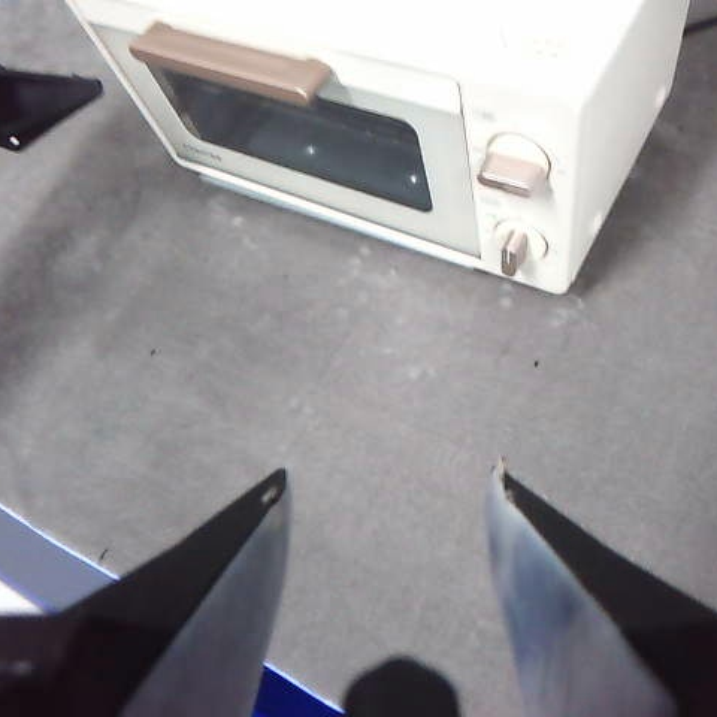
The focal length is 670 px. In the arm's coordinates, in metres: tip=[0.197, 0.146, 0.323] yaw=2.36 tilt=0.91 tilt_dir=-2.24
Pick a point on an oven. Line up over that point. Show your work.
Oven: at (393, 105)
Going straight down, the gripper lands at: (461, 667)
Error right in the image ≈ -0.017 m
Error up in the image ≈ 0.273 m
Image right, in the arm's axes = (cos(yaw), sin(yaw)) = (cos(2.36), sin(2.36)) = (-0.710, 0.704)
Image up, in the arm's axes = (-sin(yaw), cos(yaw)) = (-0.704, -0.710)
Move = error right × image right + error up × image up = -0.017 × (-0.710, 0.704) + 0.273 × (-0.704, -0.710) = (-0.180, -0.206) m
Target = tip + move = (0.197, 0.146) + (-0.180, -0.206) = (0.017, -0.060) m
Distance to move = √((-0.180)² + (-0.206)²) = 0.274 m
Lined up before the move (within 0.02 m)? 0.274 ≥ 0.02, so no
